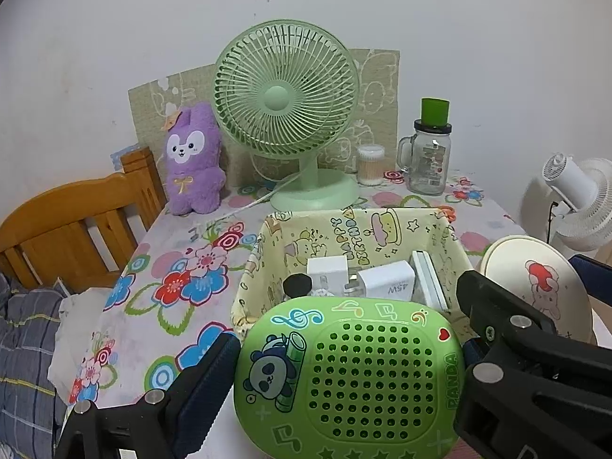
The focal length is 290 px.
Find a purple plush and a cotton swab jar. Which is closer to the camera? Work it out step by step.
Purple plush: pixel (190, 159), depth: about 46.2 cm
Cotton swab jar: pixel (370, 163), depth: about 55.5 cm
Depths: 46.2 < 55.5
Answer: purple plush
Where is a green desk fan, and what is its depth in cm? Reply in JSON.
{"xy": [287, 93], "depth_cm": 32.4}
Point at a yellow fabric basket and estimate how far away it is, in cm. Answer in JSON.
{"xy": [262, 267], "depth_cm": 26.1}
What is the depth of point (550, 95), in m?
0.572
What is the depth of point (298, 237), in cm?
32.0
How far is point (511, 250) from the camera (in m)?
0.126
